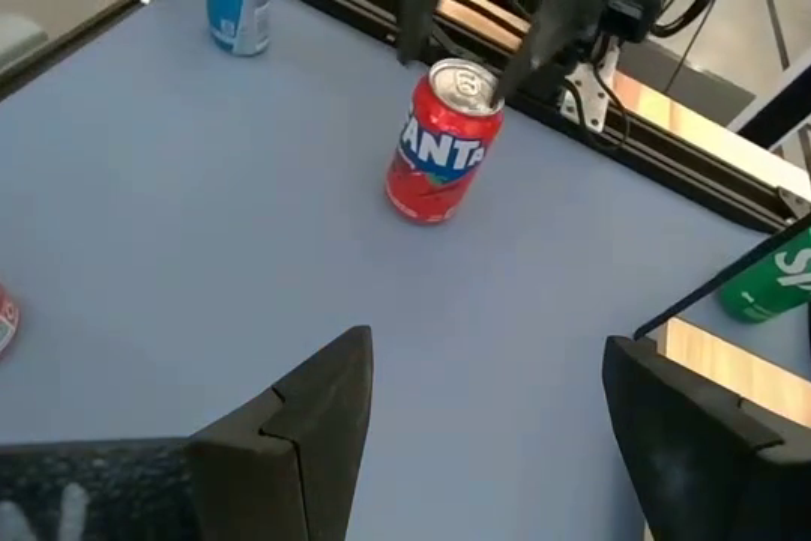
the red can near <452, 125> camera distance = 32.2 centimetres
the red can near <452, 125> width, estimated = 6.1 centimetres
length of the red can near <452, 125> = 12.5 centimetres
